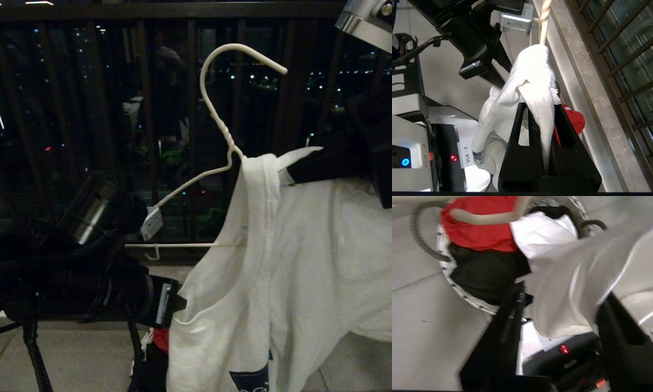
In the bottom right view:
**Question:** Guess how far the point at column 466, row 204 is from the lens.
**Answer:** I'd estimate 44.4 cm.

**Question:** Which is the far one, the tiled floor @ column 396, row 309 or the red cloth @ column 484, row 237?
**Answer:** It's the tiled floor.

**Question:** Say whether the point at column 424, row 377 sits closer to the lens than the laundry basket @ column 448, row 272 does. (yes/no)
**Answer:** no

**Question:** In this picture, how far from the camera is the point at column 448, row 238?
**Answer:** It's about 47.8 cm away.

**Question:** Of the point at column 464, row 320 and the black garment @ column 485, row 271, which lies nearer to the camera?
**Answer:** The black garment @ column 485, row 271, it seems.

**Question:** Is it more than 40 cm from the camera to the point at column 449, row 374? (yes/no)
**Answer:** yes

